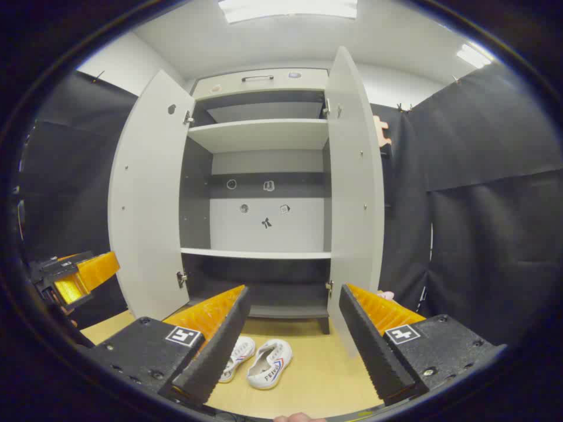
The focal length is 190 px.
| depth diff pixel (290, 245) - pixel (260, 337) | 28.7 centimetres |
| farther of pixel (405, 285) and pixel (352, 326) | pixel (405, 285) |
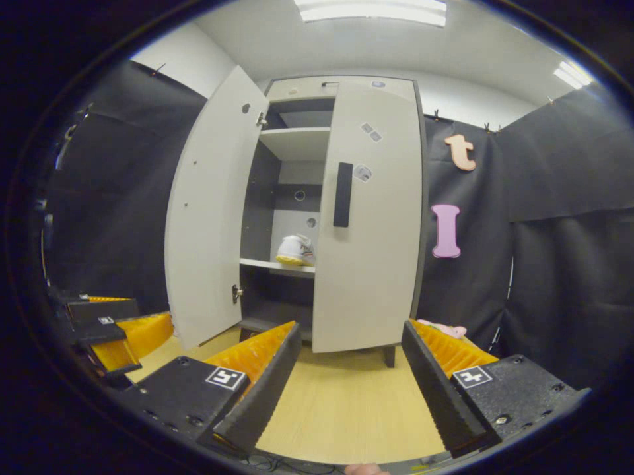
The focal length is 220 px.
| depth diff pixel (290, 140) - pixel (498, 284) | -19.8 centimetres |
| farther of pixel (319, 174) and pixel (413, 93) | pixel (319, 174) |
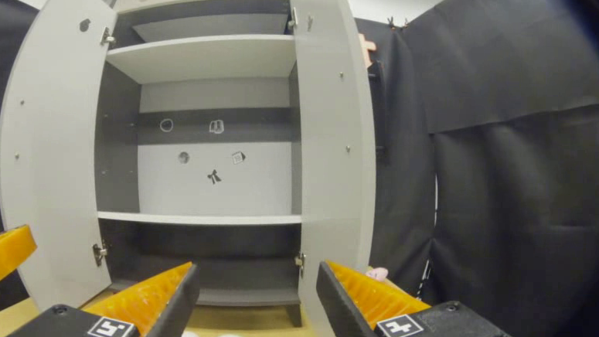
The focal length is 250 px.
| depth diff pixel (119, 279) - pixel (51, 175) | 17.0 centimetres |
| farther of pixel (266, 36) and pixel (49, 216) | pixel (266, 36) |
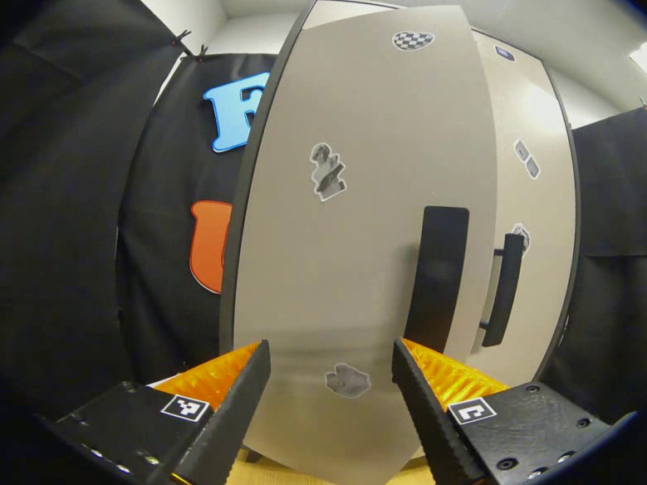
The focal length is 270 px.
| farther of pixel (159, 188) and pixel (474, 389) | pixel (159, 188) |
